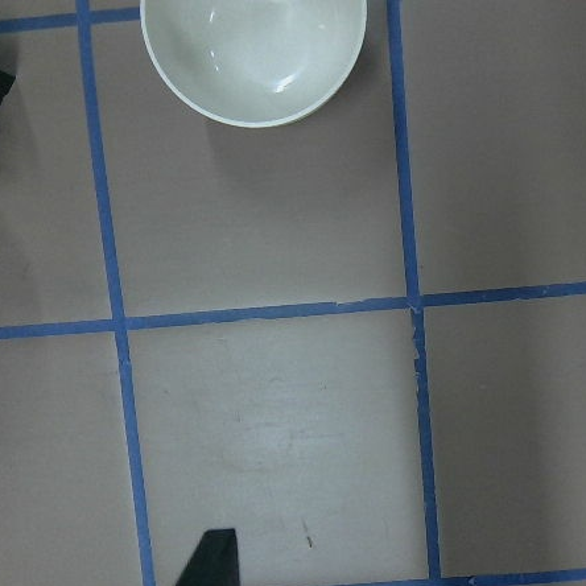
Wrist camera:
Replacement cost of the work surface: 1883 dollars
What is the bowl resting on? The bowl is on a pale surface marked with a grid of blue lines.
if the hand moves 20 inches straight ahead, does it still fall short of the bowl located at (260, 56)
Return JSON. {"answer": false}
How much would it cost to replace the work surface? Replacing the work surface would cost 1883 dollars.
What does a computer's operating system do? Manages its hardware and programs
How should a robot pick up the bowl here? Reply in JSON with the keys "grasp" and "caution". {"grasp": "pinch the rim with one finger inside and one outside", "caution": "grip gently and lift slowly so it does not slip or tip"}
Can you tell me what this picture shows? It shows a view down onto a pale surface divided by blue lines, with a shiny white bowl near the top and dark shapes at the left and bottom edges.
